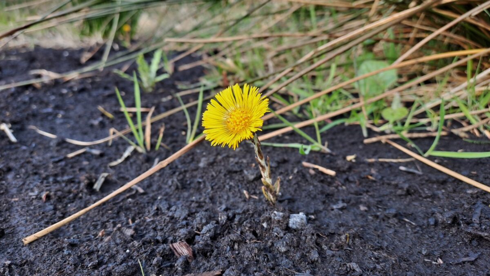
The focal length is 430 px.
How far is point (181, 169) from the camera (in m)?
0.26
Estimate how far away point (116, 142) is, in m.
0.29
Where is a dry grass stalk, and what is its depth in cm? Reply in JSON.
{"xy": [375, 72], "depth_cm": 27.0}
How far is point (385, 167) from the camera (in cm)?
25.8
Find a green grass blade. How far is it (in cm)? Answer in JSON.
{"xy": [139, 109], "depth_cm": 28.2}
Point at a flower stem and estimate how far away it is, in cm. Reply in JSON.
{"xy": [266, 173], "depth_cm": 20.8}
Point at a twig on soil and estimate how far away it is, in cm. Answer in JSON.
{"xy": [115, 192], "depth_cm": 21.8}
